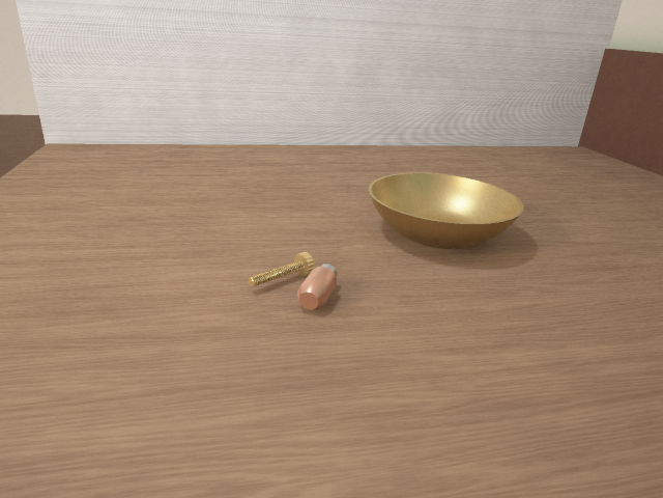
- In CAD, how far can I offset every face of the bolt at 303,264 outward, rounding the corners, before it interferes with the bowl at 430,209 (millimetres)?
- 89 millimeters
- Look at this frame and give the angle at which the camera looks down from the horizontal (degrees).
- 26 degrees
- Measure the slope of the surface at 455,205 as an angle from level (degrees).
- 44 degrees
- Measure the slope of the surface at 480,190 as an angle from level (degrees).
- 63 degrees
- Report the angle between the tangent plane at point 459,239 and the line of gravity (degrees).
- 38 degrees
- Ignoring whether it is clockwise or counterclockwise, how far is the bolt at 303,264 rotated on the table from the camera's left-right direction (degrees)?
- 41 degrees
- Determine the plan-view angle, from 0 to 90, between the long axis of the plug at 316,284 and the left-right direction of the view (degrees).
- 73 degrees
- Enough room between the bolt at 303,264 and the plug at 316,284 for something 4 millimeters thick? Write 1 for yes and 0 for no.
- 1
